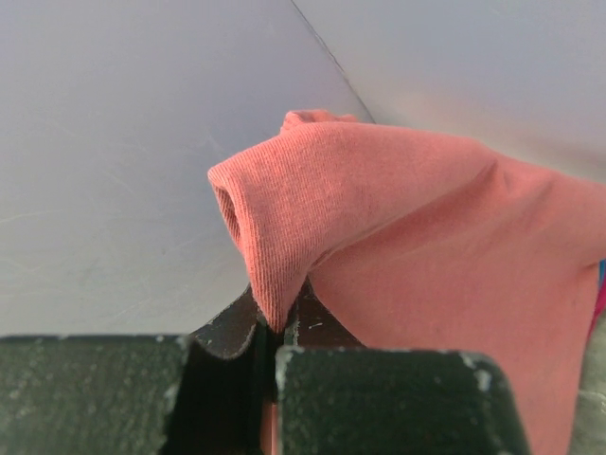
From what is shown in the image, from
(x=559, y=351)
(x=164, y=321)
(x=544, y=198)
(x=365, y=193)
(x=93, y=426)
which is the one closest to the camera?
(x=93, y=426)

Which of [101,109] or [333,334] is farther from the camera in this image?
[101,109]

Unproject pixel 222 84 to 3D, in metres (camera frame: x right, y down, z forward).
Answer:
(-0.074, -0.136, 0.346)

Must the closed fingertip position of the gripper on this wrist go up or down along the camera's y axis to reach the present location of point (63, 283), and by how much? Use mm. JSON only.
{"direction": "down", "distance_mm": 29}

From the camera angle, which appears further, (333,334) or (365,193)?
(365,193)

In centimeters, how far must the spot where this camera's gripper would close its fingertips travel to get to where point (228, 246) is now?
28.1

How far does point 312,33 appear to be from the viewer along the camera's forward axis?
0.388 m

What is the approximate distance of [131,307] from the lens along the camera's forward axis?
0.367 meters

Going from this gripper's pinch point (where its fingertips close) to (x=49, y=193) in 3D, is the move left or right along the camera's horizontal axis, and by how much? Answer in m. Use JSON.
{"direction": "left", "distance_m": 0.191}

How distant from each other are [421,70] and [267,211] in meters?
0.309

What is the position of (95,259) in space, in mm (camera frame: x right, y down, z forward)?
(-184, 26, 327)

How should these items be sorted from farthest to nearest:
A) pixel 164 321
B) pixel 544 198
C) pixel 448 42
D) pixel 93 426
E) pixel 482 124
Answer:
pixel 164 321
pixel 482 124
pixel 448 42
pixel 544 198
pixel 93 426

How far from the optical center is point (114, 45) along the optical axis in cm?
27.8

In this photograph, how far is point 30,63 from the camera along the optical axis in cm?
25.1

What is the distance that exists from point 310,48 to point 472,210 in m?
0.290

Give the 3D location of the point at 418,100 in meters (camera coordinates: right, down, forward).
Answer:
(0.124, -0.137, 0.389)

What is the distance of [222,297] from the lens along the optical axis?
1.450 ft

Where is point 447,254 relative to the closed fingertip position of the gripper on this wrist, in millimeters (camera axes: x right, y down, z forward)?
(78, -6, 33)

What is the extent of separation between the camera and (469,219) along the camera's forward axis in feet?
0.599

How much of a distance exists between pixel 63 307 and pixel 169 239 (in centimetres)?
10.8

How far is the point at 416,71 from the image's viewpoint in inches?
13.57

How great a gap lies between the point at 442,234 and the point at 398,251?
0.102 ft

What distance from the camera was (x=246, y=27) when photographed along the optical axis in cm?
34.0

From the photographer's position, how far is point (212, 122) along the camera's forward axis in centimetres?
35.3

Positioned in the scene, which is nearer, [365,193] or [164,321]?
[365,193]

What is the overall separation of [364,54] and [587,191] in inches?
9.28

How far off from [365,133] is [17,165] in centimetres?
27.0
